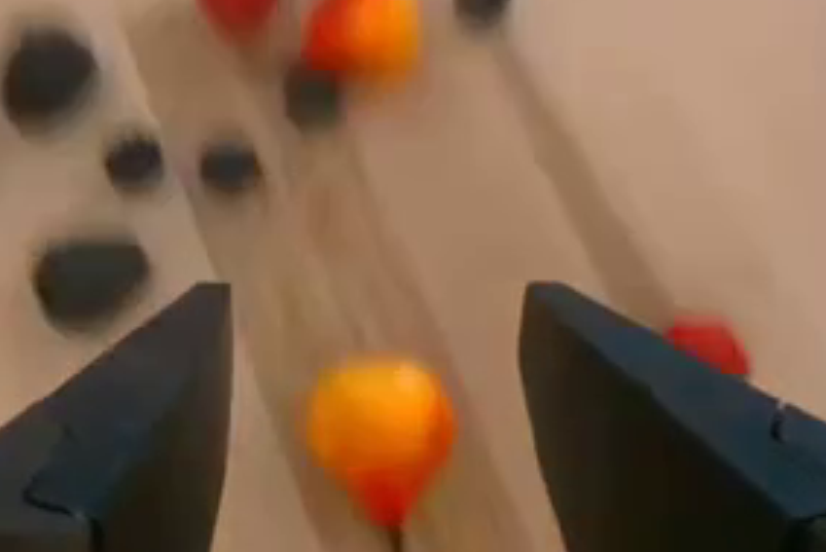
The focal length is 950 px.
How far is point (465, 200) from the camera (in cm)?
24.4
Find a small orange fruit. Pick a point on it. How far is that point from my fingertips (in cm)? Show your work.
Where the fingertips would meet: pixel (394, 326), depth ≈ 11.0 cm
Small orange fruit: pixel (377, 422), depth ≈ 19.6 cm
Forward = object depth - fingertip depth = 19.6 - 11.0 = 8.6 cm
Right of the fingertips ≈ 0.5 cm
Down from the fingertips ≈ 3.5 cm
Total distance = sqrt(forward^2 + right^2 + down^2) = sqrt(8.6^2 + 0.5^2 + 3.5^2) = 9.3 cm
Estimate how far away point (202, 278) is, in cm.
23.1
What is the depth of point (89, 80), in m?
0.237
